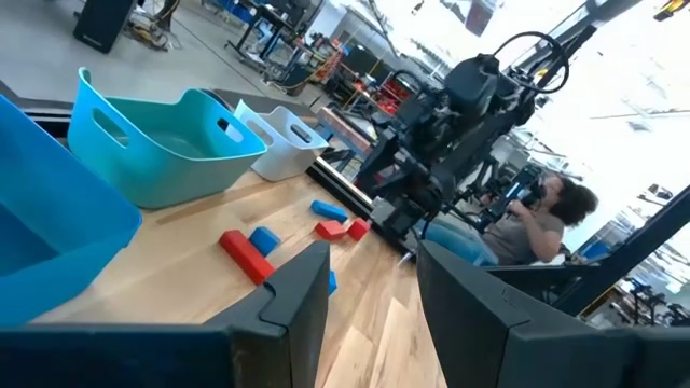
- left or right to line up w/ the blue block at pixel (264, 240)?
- Left, judging by the image.
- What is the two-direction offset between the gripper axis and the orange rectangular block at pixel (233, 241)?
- You'd move 13.5 cm to the left and 11.9 cm down.
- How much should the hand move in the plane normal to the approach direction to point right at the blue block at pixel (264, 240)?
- Aligning the claw with the blue block at pixel (264, 240) in the gripper frame takes 10.8 cm to the left and 13.3 cm down.
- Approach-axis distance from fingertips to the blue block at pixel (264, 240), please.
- About 27.2 cm along the axis.
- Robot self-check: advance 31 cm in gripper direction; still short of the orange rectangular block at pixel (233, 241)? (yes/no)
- No.
